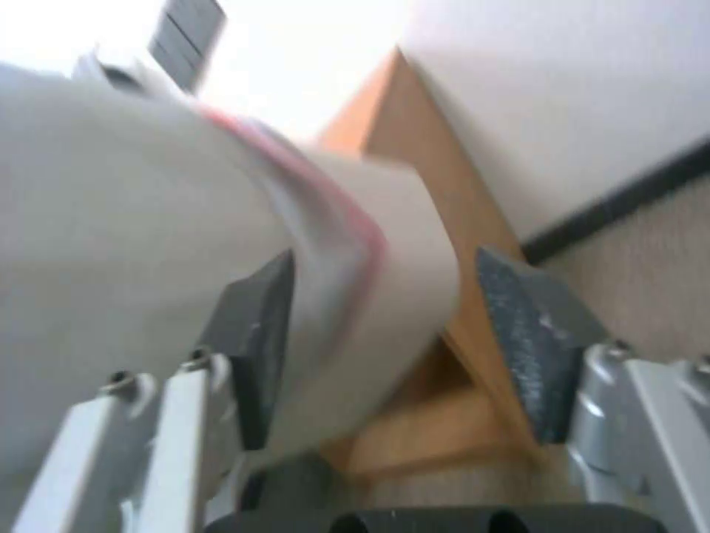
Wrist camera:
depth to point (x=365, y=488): 30 inches
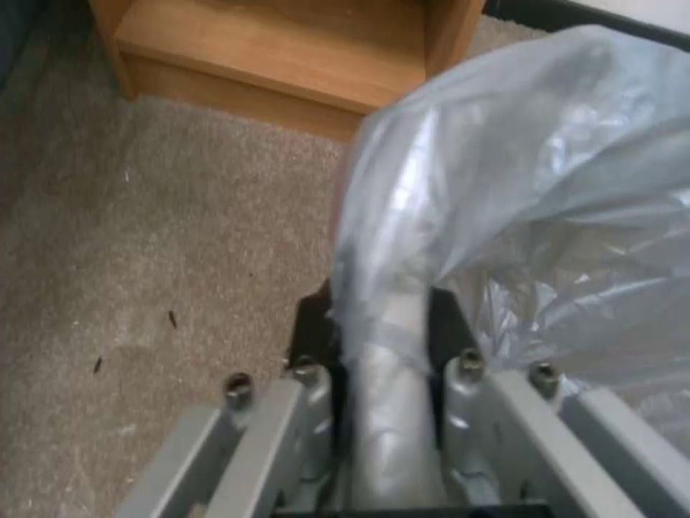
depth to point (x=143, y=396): 13 inches
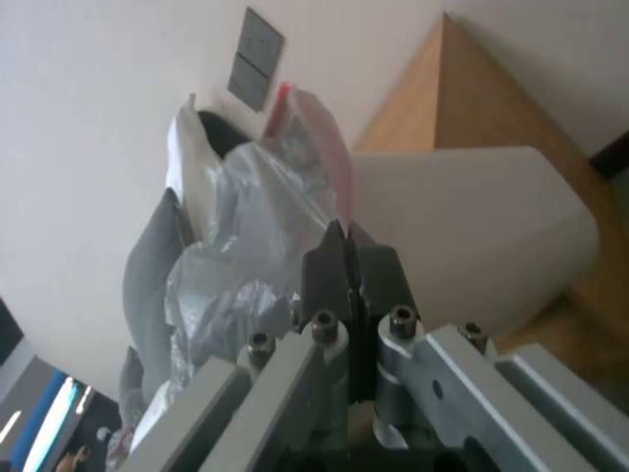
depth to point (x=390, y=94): 26 inches
